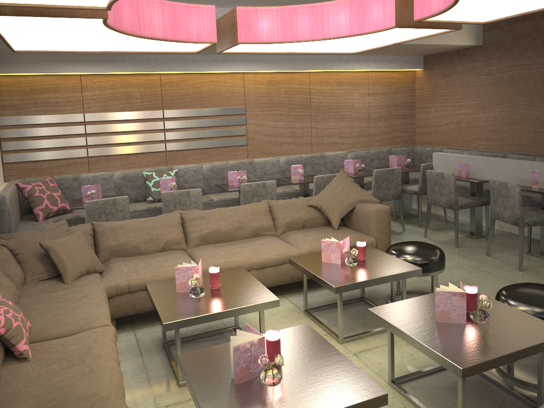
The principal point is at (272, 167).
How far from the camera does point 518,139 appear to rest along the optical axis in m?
5.62

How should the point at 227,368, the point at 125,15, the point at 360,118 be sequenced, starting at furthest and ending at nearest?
1. the point at 360,118
2. the point at 125,15
3. the point at 227,368

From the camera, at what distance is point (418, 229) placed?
5.56m

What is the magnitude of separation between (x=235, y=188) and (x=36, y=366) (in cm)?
310

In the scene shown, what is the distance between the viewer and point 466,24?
5850 mm

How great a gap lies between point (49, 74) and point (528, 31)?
5.44 m

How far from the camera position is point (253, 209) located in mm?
4085

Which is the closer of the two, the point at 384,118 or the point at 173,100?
the point at 173,100

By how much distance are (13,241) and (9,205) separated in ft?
3.56

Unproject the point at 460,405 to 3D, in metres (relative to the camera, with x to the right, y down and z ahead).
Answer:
(0.81, 1.02, 2.02)

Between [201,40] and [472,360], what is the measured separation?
218 centimetres

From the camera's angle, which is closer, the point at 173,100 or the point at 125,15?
the point at 125,15

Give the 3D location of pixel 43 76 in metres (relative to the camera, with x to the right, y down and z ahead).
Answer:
(-2.54, -1.00, 5.22)

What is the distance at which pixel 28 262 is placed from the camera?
10.4 ft

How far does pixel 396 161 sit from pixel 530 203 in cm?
168

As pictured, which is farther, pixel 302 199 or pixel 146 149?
pixel 146 149

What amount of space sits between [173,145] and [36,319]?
3.46 m

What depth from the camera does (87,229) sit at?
11.8 ft

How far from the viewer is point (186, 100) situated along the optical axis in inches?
231

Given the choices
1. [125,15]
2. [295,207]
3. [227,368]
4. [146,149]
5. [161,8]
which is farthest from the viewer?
[146,149]

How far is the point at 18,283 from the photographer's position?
2.96 metres

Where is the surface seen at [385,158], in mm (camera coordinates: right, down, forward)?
(1677, -124, 6911)

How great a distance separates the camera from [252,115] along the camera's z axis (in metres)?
6.23
